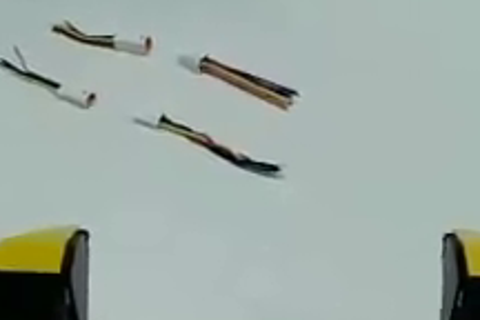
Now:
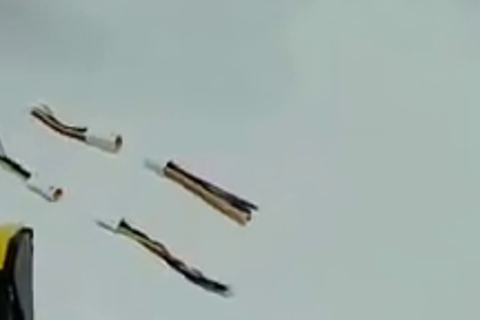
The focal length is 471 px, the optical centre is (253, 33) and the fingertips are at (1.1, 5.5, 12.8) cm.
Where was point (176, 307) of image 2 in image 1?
[228, 195]
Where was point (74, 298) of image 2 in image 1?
[119, 199]
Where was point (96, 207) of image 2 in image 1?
[133, 107]
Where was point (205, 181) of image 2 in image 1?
[242, 71]
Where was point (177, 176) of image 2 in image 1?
[214, 69]
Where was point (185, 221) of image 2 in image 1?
[226, 110]
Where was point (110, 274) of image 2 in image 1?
[153, 168]
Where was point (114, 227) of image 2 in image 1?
[154, 123]
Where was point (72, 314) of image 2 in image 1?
[117, 212]
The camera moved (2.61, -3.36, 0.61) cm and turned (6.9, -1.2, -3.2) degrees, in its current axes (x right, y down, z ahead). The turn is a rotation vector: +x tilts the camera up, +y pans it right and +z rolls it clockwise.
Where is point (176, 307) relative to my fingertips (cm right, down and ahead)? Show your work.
Match in image 1: (228, 195)
Lens distortion: too large to triangulate
Depth by eye ≈ 21.2 cm
Right of the camera ≈ -4.0 cm
Down from the camera ≈ 14.2 cm
Offset = (right, down, depth) − fingertips = (-4.0, 14.2, 21.2) − (1.1, 5.5, 12.8) = (-5.1, 8.7, 8.4) cm
Is that point where the fingertips would close? no
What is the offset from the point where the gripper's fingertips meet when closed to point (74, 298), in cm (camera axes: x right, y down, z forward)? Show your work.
Match in image 1: (119, 199)
Lens distortion: too large to triangulate
Depth by eye ≈ 21.0 cm
Right of the camera ≈ -9.6 cm
Down from the camera ≈ 14.2 cm
Offset = (right, down, depth) − fingertips = (-9.6, 14.2, 21.0) − (1.1, 5.5, 12.8) = (-10.7, 8.7, 8.2) cm
Is that point where the fingertips would close? no
